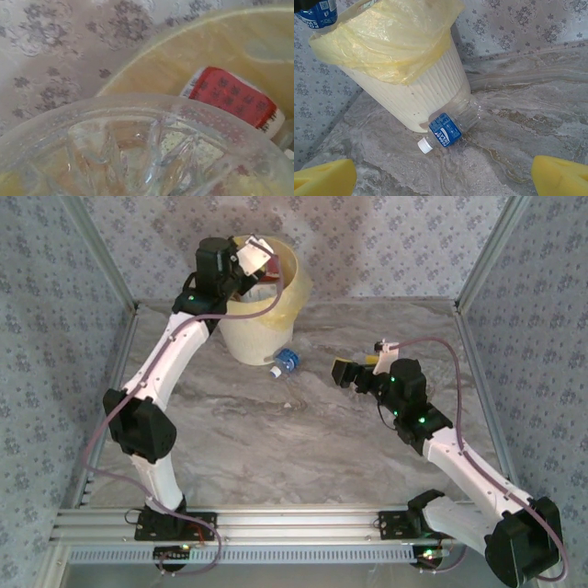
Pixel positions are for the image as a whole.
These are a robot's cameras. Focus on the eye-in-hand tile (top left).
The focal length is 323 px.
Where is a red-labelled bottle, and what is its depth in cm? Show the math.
Position in the image: (234, 98)
Edges: (192, 77), (284, 121)
Span in pixels = √((284 − 192)² + (121 − 77)²) = 102 px
True span ≈ 6.4 cm
Distance = focal length × true span ÷ span in pixels = 323 × 6.4 ÷ 102 = 20.3 cm
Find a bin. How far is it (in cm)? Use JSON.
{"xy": [222, 40], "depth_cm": 23.8}
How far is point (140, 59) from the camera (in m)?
0.269
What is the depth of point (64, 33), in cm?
31.4
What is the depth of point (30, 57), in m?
0.311
